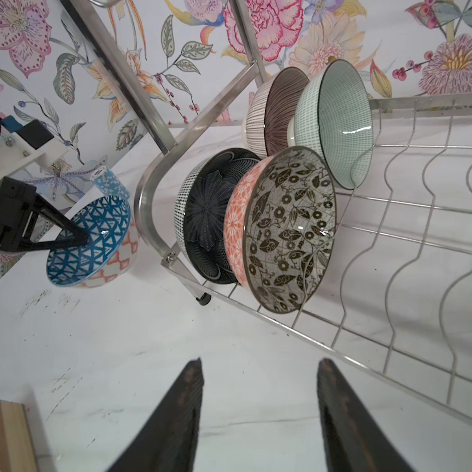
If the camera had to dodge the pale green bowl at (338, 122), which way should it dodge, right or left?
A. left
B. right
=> A. left
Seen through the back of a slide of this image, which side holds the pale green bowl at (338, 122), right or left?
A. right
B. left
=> B. left
